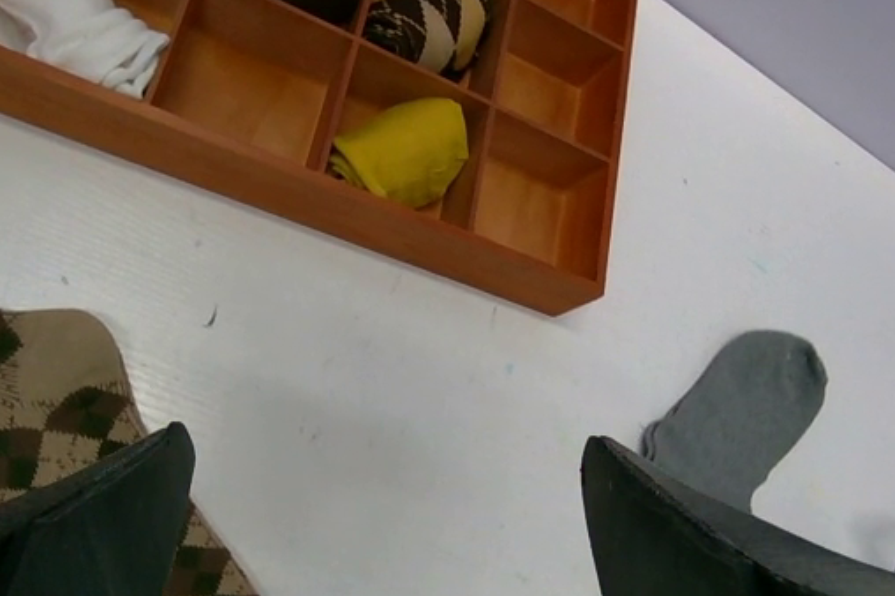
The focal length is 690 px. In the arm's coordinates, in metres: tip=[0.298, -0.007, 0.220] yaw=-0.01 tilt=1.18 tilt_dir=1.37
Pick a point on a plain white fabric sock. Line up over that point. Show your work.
Plain white fabric sock: at (50, 9)
Where the gripper would land: (218, 500)
Gap right in the picture ≈ -0.101 m
Gap up in the picture ≈ 0.208 m
Picture right, in the arm's axes = (cos(yaw), sin(yaw)) = (cos(-0.01), sin(-0.01)) = (1.000, -0.010)
Picture up, in the arm's axes = (-sin(yaw), cos(yaw)) = (0.010, 1.000)
Move = gap right × picture right + gap up × picture up = -0.101 × (1.000, -0.010) + 0.208 × (0.010, 1.000) = (-0.099, 0.209) m
Target = tip + move = (0.298, -0.007) + (-0.099, 0.209) = (0.199, 0.202) m
Distance to move = √((-0.099)² + 0.209²) = 0.231 m
Lined up before moving (within 0.02 m)? 0.231 ≥ 0.02, so no
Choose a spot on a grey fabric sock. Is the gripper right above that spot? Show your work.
Grey fabric sock: at (754, 401)
Where the gripper would land: (218, 500)
Gap right in the picture ≈ 0.366 m
Gap up in the picture ≈ 0.085 m
Picture right, in the arm's axes = (cos(yaw), sin(yaw)) = (cos(-0.01), sin(-0.01)) = (1.000, -0.010)
Picture up, in the arm's axes = (-sin(yaw), cos(yaw)) = (0.010, 1.000)
Move = gap right × picture right + gap up × picture up = 0.366 × (1.000, -0.010) + 0.085 × (0.010, 1.000) = (0.367, 0.081) m
Target = tip + move = (0.298, -0.007) + (0.367, 0.081) = (0.665, 0.074) m
Distance to move = √(0.367² + 0.081²) = 0.376 m
Lined up (within 0.02 m)? 0.376 ≥ 0.02, so no
